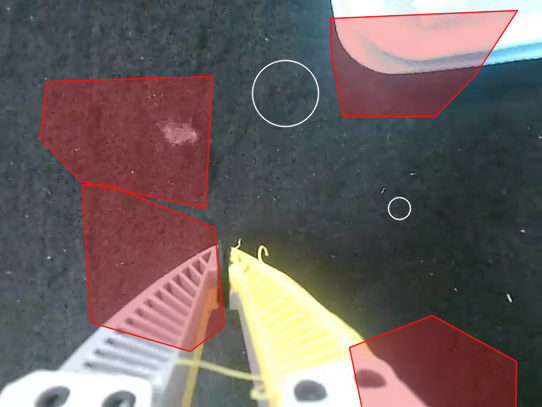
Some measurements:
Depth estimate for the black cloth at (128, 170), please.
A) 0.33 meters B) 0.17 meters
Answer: B
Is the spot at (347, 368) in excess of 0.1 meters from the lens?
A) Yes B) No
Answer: B
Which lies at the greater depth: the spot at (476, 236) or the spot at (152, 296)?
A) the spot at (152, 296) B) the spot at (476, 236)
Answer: B
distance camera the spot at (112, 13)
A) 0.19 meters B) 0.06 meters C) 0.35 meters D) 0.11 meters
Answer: A
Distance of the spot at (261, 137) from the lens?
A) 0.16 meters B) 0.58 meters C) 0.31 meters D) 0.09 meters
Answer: A
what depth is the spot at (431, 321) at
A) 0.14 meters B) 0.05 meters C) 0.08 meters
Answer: A
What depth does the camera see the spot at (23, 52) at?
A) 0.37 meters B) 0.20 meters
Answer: B
